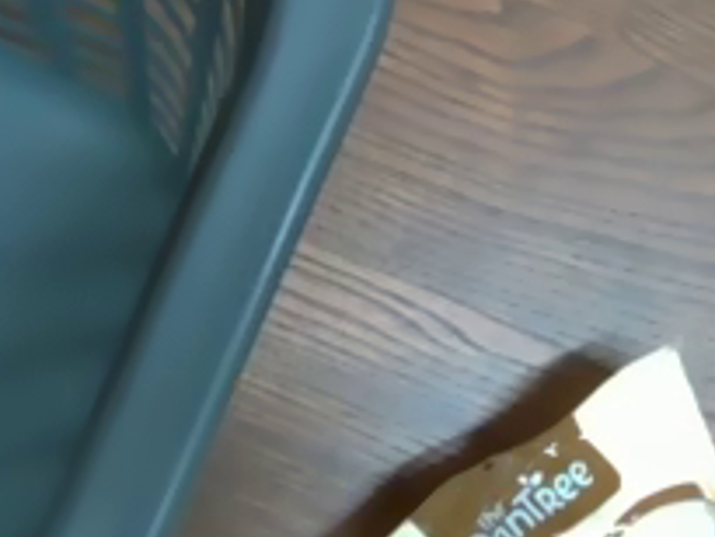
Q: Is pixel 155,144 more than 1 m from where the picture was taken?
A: Nope
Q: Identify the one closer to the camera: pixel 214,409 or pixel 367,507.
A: Pixel 214,409
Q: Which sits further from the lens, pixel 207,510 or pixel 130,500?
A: Pixel 207,510
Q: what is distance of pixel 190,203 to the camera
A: 0.161 m
